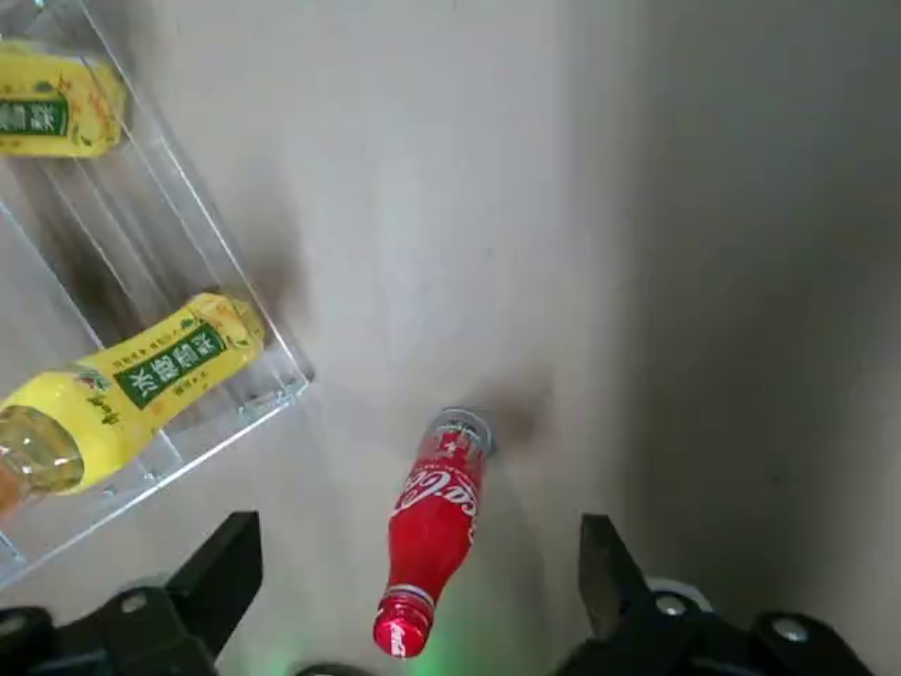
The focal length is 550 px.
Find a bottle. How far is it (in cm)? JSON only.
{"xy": [432, 517], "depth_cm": 31.5}
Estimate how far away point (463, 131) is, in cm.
34.6
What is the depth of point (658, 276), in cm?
35.8
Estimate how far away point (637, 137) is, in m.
0.33
